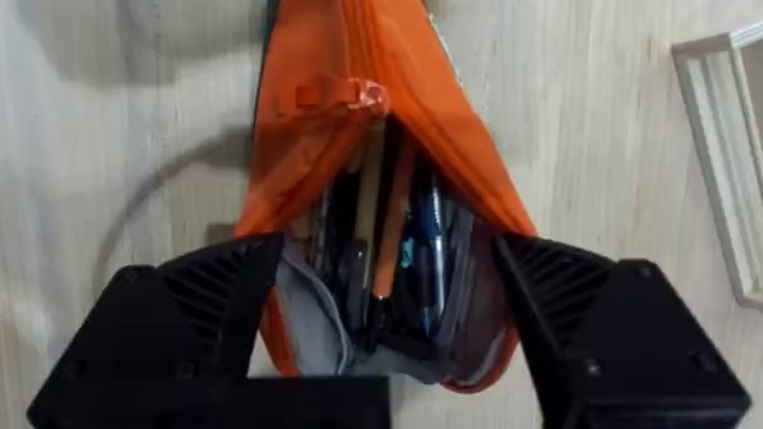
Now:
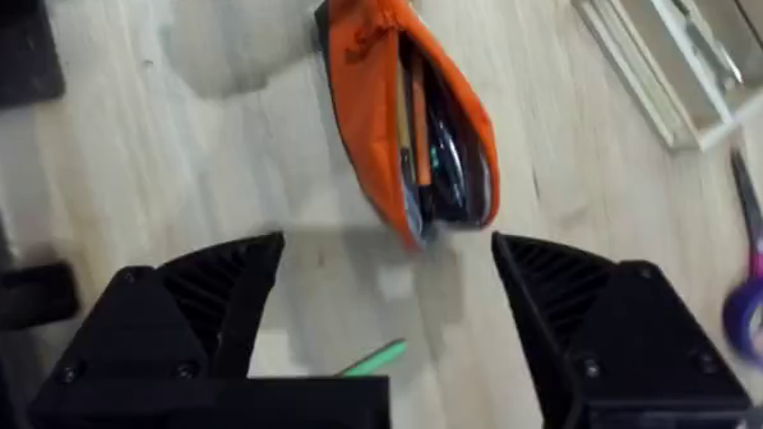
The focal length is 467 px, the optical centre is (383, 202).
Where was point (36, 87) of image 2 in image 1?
out of view
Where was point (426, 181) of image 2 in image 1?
[382, 291]
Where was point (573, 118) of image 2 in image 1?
[623, 224]
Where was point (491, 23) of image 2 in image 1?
[546, 60]
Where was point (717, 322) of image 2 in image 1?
out of view
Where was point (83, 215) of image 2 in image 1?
out of view
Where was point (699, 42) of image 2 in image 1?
out of view
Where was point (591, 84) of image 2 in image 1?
[662, 182]
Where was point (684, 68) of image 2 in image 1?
out of view
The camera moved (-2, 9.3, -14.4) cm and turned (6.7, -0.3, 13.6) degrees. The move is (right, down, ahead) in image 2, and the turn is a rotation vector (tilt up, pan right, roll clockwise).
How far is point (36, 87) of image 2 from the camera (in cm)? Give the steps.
Same point in image 1: out of view, so can't triangulate
Depth by eye ≈ 37.2 cm
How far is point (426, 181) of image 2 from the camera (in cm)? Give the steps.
Same point in image 1: (382, 291)
Lens distortion: small
Corrected for the turn = (382, 291) rotated by (-6.7, 0.3, -13.6) degrees = (413, 346)
Parallax in y = 346 − 181 = 165 px
Pixels from centre = 346 − 202 = 144 px
Depth = (focal length × move down − pixels from centre × move ahead) / parallax = (467 × 9.3 − 144 × (-14.4)) / 165 = (4343.1 − (-2073.6)) / 165 = 6416.7 / 165 = 38.9 cm
